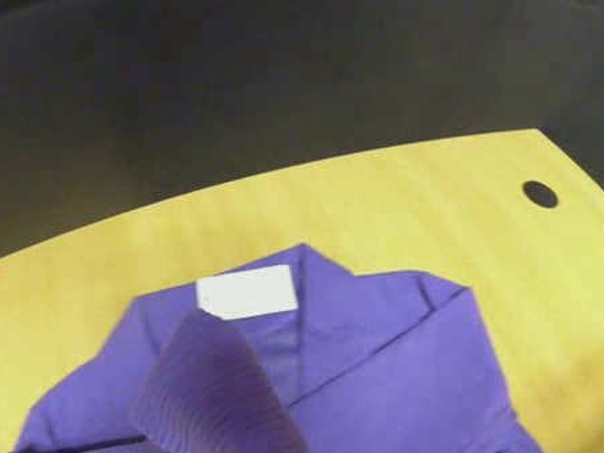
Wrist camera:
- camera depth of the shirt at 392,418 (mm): 320
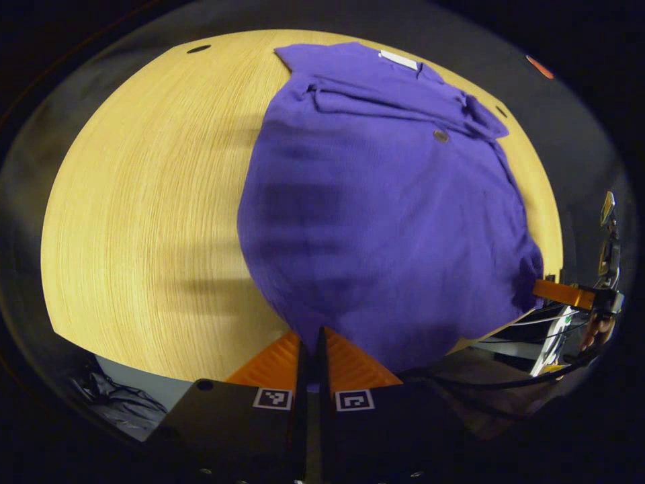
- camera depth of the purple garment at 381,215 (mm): 166
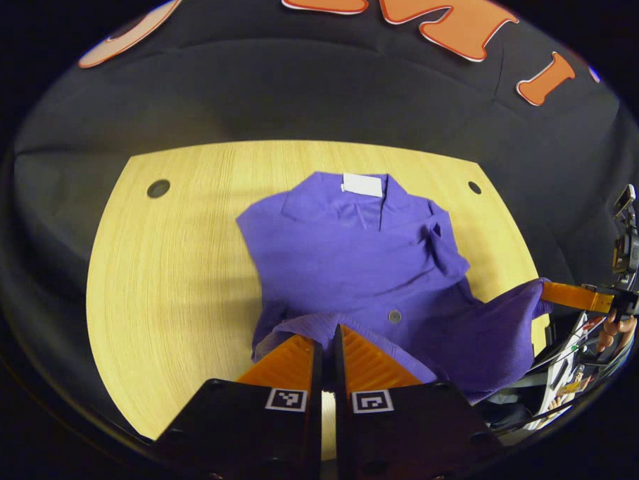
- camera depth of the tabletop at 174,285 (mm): 296
